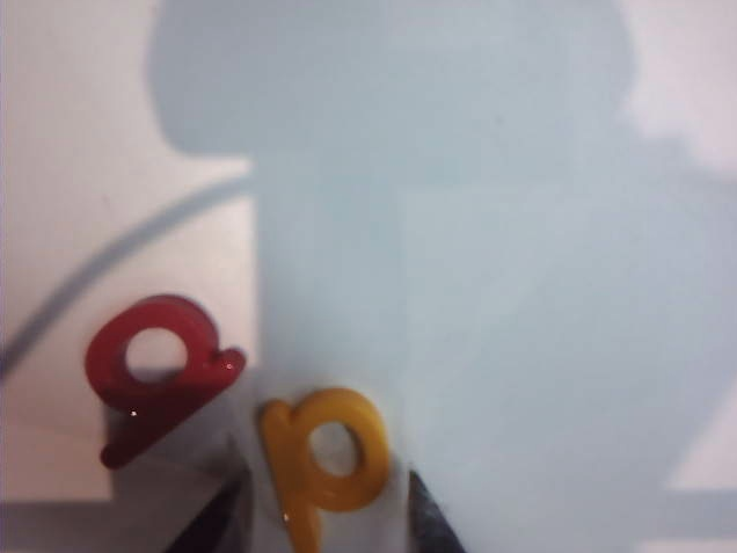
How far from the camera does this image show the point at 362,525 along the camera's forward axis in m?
0.108

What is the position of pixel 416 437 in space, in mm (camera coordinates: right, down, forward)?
(10, 32, 104)

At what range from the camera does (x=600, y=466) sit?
10.6 cm

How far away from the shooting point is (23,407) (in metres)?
0.102

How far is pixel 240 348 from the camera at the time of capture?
0.099m

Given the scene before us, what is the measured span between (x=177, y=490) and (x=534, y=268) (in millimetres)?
82

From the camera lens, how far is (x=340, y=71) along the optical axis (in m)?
0.089

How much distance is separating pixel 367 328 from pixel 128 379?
45mm

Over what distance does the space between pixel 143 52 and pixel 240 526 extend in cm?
7.9

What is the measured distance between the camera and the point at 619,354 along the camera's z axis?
101 millimetres

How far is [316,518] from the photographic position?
10.7 cm

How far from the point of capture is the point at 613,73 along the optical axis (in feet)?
0.293

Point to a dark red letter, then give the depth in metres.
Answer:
(161, 369), 0.100 metres

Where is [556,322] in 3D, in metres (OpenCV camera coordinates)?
(0.036, 0.009, 0.099)

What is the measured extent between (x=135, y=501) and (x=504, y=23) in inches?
4.43
